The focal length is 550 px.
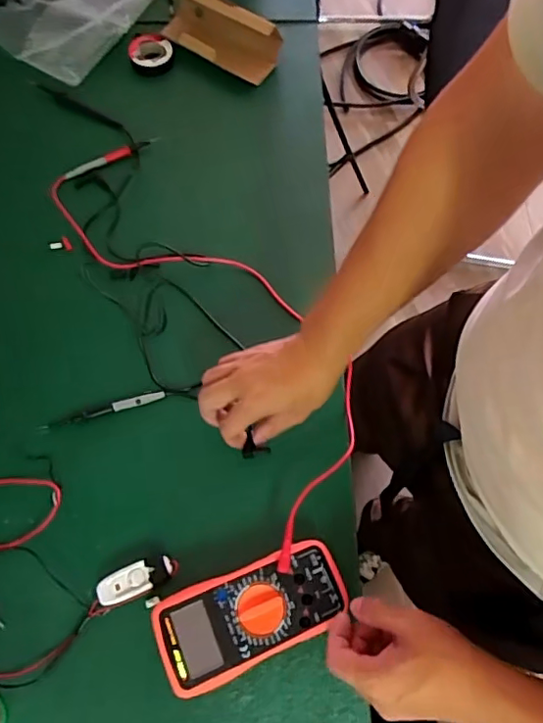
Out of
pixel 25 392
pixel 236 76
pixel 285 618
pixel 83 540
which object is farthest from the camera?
pixel 236 76

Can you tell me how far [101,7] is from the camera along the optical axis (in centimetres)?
76.5

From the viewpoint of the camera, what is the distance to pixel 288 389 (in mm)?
489

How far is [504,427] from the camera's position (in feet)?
1.071

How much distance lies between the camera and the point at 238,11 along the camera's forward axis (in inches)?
28.71

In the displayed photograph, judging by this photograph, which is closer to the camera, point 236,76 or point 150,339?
point 150,339

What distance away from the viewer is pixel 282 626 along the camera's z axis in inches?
19.46

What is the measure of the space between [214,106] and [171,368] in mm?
406

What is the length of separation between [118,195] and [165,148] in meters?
0.094

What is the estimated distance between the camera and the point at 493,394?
1.107 feet

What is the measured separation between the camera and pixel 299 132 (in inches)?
31.54

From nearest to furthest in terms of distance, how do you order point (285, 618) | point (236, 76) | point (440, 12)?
1. point (285, 618)
2. point (236, 76)
3. point (440, 12)

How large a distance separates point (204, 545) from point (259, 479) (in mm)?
87

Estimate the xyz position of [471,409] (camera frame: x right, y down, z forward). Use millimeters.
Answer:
(134, 32, 368)

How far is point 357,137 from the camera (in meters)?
1.744

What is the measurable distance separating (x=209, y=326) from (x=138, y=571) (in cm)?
27.1

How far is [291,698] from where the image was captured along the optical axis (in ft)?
1.662

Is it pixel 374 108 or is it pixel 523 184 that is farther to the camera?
pixel 374 108

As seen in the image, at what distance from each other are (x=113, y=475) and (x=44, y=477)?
7.1 cm

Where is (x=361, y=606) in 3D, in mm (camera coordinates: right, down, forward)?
(76, 207, 463)

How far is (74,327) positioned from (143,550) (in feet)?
0.854

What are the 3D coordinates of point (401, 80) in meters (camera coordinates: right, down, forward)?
(0.435, -0.941, 1.846)

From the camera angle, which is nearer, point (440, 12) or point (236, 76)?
point (236, 76)
